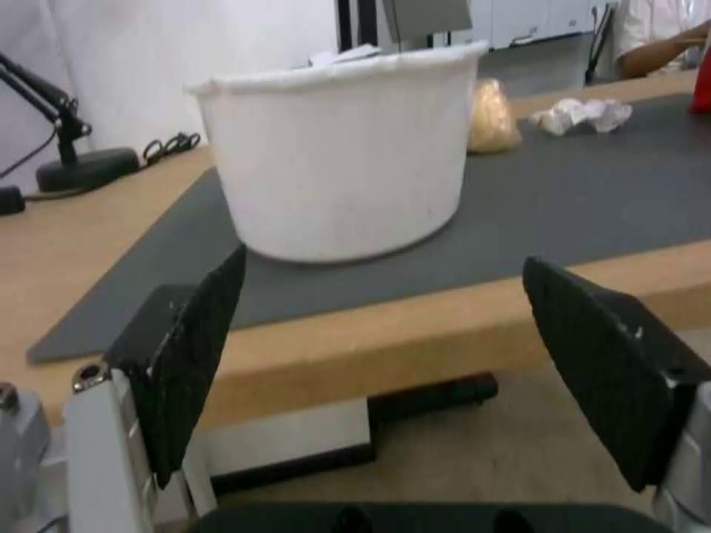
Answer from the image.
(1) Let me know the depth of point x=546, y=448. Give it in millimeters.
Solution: 1028 mm
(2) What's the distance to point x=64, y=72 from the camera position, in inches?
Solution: 26.4 in
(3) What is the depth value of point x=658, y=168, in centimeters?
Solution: 30.5 cm
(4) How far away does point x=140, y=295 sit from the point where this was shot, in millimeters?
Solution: 236 mm
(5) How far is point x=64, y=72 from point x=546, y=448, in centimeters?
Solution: 134.3 cm
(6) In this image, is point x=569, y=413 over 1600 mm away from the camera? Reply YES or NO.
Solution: NO
